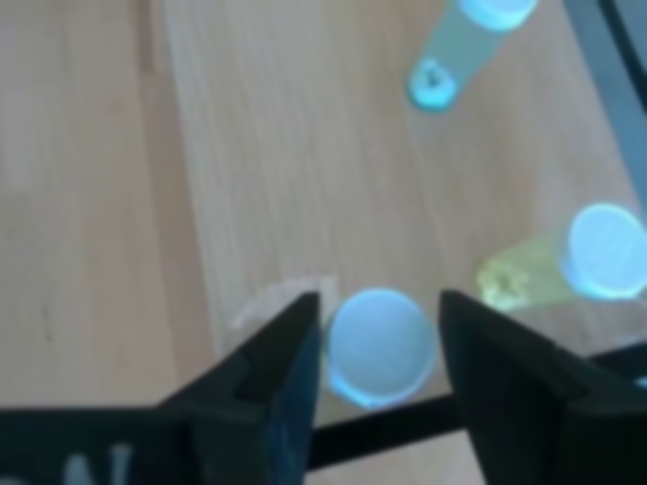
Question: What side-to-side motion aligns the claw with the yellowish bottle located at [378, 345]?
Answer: Something like 0.1 cm left.

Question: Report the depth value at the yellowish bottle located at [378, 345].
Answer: Around 10.1 cm.

